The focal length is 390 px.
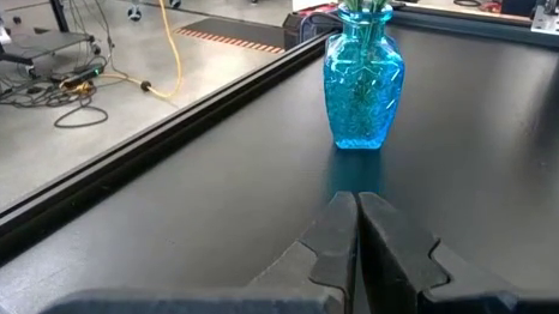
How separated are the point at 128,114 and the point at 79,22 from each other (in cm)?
196.4

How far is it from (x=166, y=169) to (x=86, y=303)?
338mm

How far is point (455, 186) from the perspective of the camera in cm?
31.1

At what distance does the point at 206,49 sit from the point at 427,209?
3.055 m

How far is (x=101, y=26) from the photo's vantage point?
11.800 feet

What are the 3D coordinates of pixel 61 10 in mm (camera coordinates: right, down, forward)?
(-1664, -1134, 3121)

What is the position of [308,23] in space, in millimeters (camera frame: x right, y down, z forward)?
(50, -227, 648)

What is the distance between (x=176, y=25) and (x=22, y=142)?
1964mm

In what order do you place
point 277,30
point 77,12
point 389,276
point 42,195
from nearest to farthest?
1. point 389,276
2. point 42,195
3. point 277,30
4. point 77,12

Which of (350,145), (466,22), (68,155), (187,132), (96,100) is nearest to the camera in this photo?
(350,145)

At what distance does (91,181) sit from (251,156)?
134mm

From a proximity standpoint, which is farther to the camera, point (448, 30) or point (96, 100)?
point (96, 100)

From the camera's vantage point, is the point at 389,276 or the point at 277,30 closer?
the point at 389,276

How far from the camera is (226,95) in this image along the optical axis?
0.444 metres

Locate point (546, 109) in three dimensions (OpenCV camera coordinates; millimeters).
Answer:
(303, -53, 407)

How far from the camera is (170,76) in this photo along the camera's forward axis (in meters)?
2.735

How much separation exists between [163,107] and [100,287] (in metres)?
2.188

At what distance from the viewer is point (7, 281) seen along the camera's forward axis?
0.274 m

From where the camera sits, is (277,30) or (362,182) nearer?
(362,182)

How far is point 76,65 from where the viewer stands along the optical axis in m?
2.947

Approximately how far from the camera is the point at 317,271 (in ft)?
0.206

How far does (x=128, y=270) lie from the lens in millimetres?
271

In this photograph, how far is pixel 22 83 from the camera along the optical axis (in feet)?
8.940
